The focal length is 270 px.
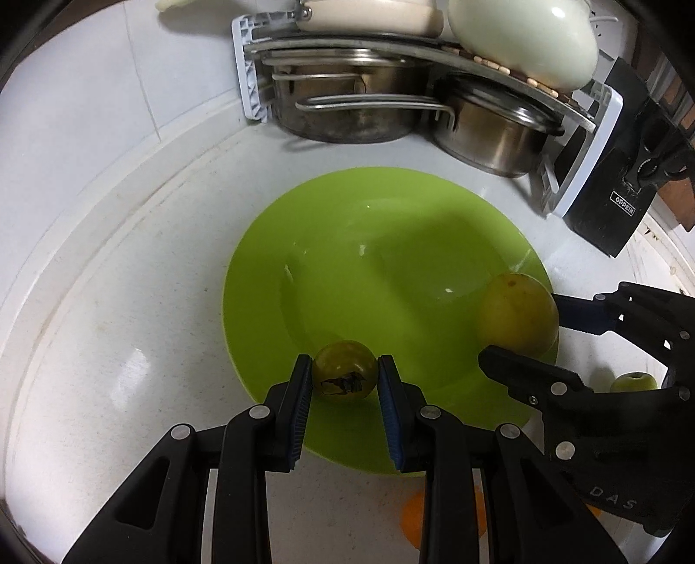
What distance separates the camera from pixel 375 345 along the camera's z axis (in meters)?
0.14

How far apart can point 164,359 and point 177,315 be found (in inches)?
1.26

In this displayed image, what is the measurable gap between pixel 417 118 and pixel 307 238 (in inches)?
9.19

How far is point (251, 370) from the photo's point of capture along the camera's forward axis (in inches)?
4.82

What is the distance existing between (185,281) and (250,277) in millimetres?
64

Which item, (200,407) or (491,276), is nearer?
(200,407)

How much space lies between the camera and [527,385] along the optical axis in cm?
8.6

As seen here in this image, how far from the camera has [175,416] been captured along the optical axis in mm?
123

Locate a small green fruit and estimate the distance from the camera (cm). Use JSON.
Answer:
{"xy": [345, 369], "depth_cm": 10.5}

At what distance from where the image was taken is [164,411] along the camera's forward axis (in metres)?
0.12

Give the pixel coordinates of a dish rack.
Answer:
(411, 47)

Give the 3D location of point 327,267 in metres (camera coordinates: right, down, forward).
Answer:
(-0.011, -0.016, 0.173)

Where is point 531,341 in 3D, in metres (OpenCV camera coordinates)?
(0.089, 0.024, 0.103)

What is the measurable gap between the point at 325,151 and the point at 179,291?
0.21m

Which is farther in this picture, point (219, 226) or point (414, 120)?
point (414, 120)

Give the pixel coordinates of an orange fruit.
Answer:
(417,516)

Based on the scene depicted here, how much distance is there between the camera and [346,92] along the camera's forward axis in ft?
0.67

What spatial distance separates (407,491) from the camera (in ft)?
0.35

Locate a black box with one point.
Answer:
(608, 208)

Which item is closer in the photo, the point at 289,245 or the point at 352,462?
the point at 352,462

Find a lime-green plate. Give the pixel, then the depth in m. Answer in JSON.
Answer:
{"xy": [369, 243], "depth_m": 0.185}

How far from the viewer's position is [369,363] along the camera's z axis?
0.359ft
